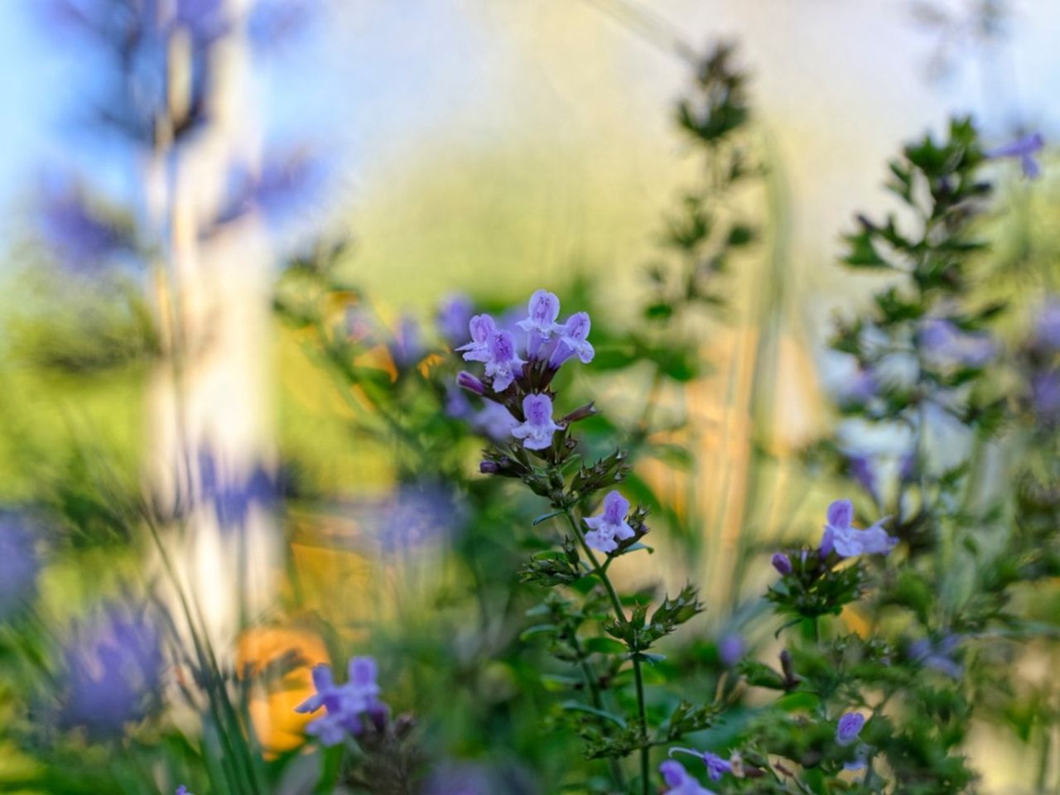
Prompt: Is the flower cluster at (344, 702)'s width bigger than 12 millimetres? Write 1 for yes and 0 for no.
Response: 1

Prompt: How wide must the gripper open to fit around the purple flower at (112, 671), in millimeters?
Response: 37 millimetres wide.

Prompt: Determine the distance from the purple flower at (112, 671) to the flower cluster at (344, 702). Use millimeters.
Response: About 96 millimetres apart.

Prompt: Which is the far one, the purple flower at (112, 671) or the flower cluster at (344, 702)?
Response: The purple flower is farther.

